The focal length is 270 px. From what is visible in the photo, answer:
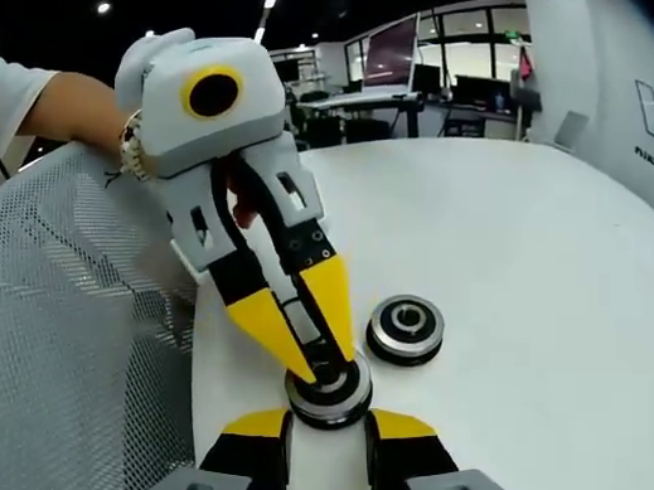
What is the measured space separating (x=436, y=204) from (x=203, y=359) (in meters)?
0.280

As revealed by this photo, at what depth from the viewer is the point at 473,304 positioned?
0.162m

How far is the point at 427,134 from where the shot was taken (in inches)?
73.04

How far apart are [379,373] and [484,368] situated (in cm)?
6.2

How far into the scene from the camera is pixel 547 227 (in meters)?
0.237

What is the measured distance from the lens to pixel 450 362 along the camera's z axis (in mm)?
129

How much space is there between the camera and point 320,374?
0.370 feet

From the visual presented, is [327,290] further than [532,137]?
No

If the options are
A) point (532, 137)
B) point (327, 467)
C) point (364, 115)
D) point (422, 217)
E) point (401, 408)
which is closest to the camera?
point (327, 467)

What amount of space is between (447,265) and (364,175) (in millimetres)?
225

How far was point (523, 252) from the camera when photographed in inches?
7.97

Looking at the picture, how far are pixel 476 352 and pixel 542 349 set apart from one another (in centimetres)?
5.1

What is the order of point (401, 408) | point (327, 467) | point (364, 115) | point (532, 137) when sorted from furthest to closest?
point (364, 115), point (532, 137), point (401, 408), point (327, 467)

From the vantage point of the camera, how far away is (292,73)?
2.940 meters

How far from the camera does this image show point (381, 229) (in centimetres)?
25.3

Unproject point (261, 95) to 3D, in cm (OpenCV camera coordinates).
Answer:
(-3.2, -7.4, 11.3)

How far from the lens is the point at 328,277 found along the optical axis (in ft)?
0.397

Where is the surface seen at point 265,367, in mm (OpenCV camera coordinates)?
(-37, 71, 141)

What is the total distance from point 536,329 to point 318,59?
5333mm

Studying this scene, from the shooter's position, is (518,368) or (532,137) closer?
(518,368)

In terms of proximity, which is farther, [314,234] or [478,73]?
[478,73]

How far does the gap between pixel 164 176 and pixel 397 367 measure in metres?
0.164

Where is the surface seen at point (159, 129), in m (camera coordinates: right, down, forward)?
(-0.076, -0.056, 0.097)
